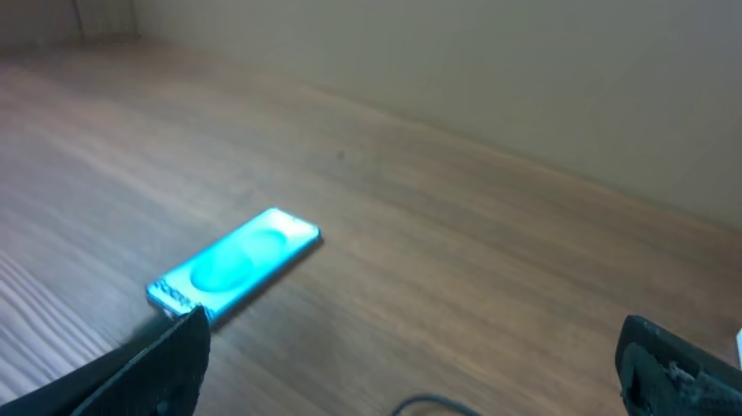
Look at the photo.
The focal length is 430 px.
The phone — how long is it? (in cm)
=> 14.5
